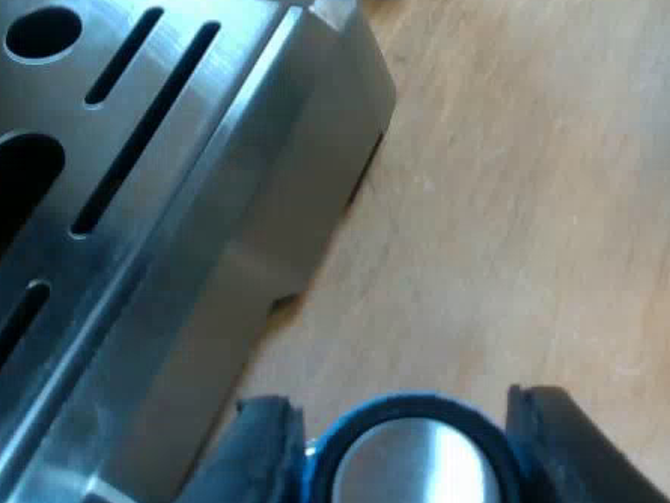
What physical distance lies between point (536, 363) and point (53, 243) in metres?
0.12

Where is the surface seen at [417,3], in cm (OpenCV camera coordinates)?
(2.8, -8.4, 30.9)

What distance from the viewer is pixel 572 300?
243mm

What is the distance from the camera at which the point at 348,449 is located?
0.330 feet

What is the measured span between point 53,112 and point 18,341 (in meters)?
0.06

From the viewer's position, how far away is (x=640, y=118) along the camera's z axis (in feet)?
0.90

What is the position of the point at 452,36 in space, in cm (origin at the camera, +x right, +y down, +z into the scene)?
(3.9, -7.0, 30.0)

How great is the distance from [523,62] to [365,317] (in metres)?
0.10

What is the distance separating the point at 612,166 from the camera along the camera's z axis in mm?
266

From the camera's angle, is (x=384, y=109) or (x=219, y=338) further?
(x=384, y=109)

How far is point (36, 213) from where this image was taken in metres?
0.20

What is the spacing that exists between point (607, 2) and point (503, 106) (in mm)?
58

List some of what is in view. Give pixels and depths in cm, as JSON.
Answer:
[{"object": "table", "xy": [604, 213], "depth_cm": 25.7}, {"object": "machine", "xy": [182, 228], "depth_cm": 19.7}]

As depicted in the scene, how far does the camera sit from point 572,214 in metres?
0.26

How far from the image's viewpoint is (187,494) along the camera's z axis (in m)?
0.09

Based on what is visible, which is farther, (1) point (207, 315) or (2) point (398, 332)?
(2) point (398, 332)

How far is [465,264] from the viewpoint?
0.25 m
